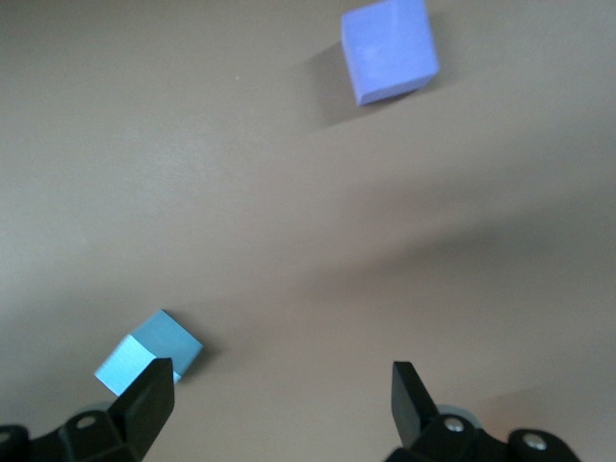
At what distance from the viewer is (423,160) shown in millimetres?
351

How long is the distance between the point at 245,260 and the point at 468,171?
9.17 inches

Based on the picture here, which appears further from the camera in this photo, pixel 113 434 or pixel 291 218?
pixel 291 218

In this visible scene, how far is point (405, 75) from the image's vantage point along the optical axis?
0.925 ft

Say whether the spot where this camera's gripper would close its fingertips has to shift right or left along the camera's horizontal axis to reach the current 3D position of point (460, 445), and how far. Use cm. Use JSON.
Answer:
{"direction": "right", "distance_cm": 5.0}

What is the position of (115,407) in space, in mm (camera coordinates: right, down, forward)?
(-61, 54, 115)

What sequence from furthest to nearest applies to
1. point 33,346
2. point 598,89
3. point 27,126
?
point 33,346
point 27,126
point 598,89

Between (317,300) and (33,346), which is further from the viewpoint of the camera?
(33,346)

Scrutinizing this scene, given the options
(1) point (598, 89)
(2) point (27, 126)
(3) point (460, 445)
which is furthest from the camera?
(2) point (27, 126)

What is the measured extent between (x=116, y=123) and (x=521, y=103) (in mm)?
385

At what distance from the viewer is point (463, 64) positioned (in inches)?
13.14

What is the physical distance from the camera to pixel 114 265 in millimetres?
392

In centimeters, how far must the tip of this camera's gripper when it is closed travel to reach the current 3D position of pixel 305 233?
21.6

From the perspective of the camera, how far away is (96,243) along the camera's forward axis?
1.275ft

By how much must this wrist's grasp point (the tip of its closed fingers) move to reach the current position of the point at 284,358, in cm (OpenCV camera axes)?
(-1.7, 7.5, 23.3)

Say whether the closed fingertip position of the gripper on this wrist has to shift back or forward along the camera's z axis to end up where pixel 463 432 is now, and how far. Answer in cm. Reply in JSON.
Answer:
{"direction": "back", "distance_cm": 6.3}

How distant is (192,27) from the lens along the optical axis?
1.134 ft

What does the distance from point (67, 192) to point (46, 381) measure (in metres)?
0.222

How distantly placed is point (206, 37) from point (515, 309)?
0.399 meters

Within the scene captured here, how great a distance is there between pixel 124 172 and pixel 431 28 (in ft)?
1.061

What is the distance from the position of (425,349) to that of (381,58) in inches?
11.08

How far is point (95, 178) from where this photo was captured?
37.7 cm

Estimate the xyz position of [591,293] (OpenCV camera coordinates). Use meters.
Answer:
(0.275, 0.059, 0.361)

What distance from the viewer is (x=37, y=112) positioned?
0.370 meters

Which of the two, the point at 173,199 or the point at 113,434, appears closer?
the point at 113,434

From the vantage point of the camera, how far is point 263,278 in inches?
15.08

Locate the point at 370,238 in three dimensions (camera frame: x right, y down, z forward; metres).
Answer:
(0.059, 0.006, 0.367)
